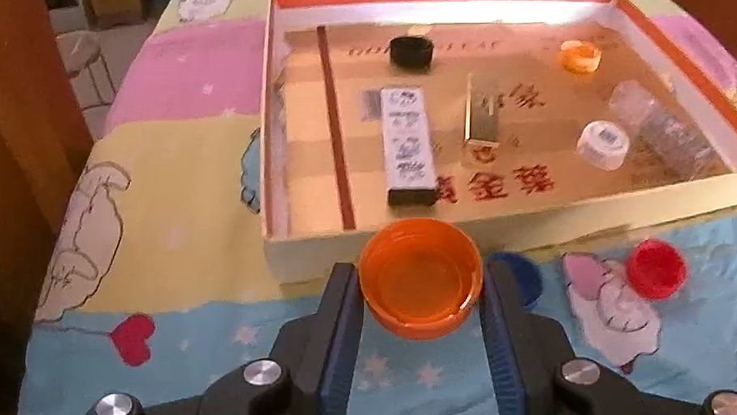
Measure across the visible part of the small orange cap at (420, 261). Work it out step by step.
True size ~ 3.1 cm
Opposite edges: (420, 218), (420, 339)
Apparent size = 339 - 218 = 121 px
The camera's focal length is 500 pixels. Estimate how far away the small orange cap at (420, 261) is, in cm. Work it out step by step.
Depth = focal length * true size / apparent size = 500 * 3.1 / 121 = 12.8 cm
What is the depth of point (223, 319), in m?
0.19
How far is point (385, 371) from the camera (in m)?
0.18
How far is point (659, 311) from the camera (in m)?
0.21
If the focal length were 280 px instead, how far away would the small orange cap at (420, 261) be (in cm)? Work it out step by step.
Depth = focal length * true size / apparent size = 280 * 3.1 / 121 = 7.2 cm
